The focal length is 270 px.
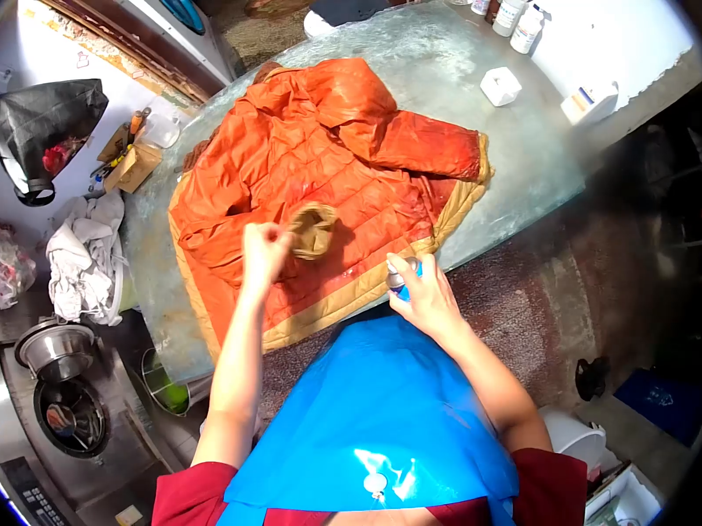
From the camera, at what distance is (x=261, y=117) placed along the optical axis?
22.37 inches

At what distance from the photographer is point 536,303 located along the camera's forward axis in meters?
1.249

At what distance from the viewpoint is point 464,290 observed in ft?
4.282

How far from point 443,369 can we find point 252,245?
35.8cm

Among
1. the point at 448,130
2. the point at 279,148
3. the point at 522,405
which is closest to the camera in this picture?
the point at 522,405

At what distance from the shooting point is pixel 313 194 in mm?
584

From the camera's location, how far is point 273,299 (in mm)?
585

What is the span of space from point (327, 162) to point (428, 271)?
34.7 cm

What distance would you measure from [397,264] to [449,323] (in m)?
0.115

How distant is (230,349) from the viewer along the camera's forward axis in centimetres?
34.2

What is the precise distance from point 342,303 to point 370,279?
83 mm

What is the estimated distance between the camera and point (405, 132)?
1.685 ft

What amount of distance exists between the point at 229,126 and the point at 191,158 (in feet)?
0.627

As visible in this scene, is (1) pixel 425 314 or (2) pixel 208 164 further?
(2) pixel 208 164

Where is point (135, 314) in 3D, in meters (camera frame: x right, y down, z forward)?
(-1.098, 0.281, 1.042)

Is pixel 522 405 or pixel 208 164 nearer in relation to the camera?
pixel 522 405

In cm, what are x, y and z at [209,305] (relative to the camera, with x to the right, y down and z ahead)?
(-36.7, 11.5, 62.9)

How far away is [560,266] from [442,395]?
4.677ft

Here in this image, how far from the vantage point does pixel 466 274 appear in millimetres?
1303

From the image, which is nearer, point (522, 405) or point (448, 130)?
point (522, 405)

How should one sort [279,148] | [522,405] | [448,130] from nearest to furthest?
[522,405] → [448,130] → [279,148]

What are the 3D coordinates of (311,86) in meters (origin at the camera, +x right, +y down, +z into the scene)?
(-0.080, -0.376, 0.482)

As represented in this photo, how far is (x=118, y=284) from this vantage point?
713 mm
